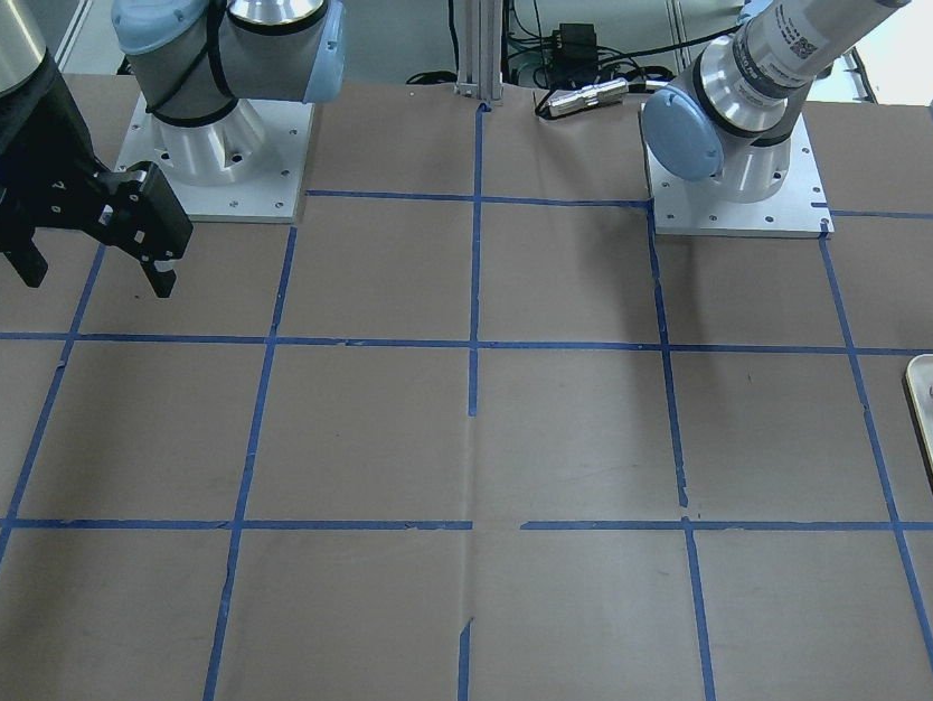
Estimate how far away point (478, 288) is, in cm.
101.4
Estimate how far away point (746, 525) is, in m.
0.87
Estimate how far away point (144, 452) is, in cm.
87.5
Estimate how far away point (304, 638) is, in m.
0.79
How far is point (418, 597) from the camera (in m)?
0.81
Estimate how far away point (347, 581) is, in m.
0.81
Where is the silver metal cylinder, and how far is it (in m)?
(566, 103), 1.168 m
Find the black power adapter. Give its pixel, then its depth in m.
(577, 38), 2.284 m
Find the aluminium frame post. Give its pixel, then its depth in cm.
(480, 76), 116.0 cm
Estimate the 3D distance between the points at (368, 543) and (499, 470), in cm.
16.5
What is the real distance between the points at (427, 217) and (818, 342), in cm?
54.3
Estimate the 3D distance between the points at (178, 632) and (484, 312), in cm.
50.1
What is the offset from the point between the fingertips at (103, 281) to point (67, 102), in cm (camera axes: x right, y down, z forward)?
4.5, -8.1, -11.8
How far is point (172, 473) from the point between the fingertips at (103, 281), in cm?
36.2
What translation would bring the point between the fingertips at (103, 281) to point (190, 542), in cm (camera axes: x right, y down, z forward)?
-5.8, 23.3, 27.4
